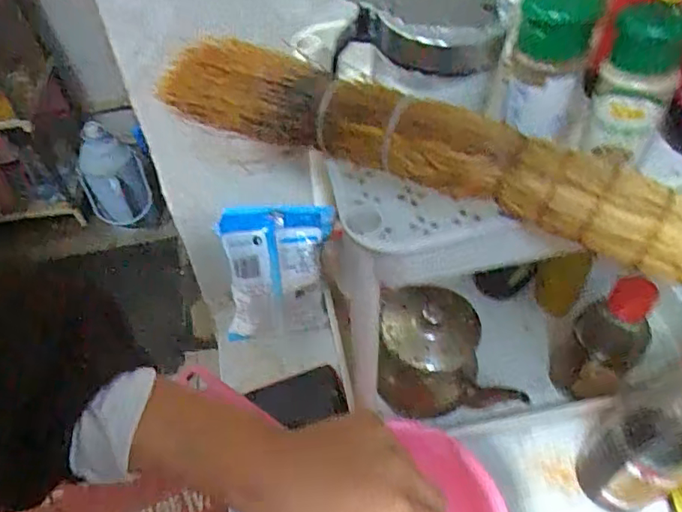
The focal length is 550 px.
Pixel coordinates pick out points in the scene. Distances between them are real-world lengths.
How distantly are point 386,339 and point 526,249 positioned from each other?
0.652ft

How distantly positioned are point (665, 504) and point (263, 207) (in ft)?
1.394

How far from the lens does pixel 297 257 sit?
524mm

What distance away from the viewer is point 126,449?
0.284 meters

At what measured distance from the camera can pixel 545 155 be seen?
0.248 metres

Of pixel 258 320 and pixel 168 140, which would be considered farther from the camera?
pixel 258 320

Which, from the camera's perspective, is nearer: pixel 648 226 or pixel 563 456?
pixel 648 226

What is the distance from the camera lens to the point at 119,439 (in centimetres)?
28.2

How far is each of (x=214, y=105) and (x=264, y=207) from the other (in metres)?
0.185

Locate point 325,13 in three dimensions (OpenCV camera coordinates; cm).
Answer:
(-1.2, -17.5, 39.3)

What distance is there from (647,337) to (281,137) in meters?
0.352

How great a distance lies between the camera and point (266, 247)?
0.519m

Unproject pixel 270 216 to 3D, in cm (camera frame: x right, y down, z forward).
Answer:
(-6.6, -3.7, 50.3)

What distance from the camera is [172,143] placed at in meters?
0.481

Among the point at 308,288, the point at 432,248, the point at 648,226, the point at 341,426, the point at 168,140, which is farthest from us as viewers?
the point at 308,288

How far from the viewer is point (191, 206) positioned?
56.3cm

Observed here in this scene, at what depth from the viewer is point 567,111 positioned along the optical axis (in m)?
0.322

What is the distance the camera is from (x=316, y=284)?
537 mm

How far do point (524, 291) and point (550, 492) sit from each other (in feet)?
0.656

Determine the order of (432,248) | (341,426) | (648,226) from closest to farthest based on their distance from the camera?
1. (648,226)
2. (432,248)
3. (341,426)

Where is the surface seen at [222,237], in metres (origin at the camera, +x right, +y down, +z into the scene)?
(-0.113, -0.017, 0.511)

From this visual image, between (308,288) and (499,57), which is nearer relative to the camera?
(499,57)

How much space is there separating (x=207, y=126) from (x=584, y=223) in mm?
219
